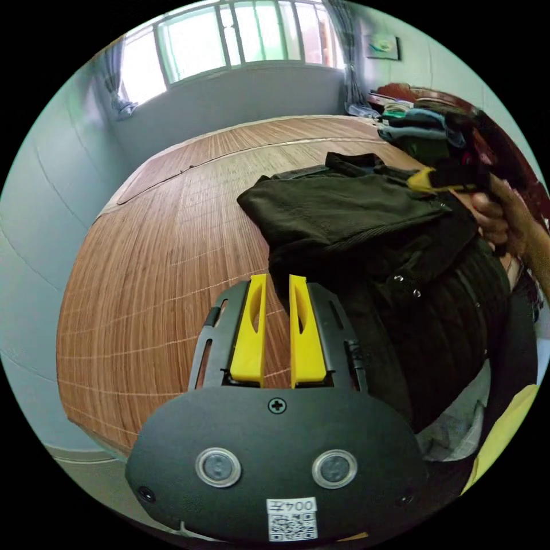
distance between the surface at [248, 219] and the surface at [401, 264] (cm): 35.9
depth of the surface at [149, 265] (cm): 35.8
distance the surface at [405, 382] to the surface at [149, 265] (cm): 60.0
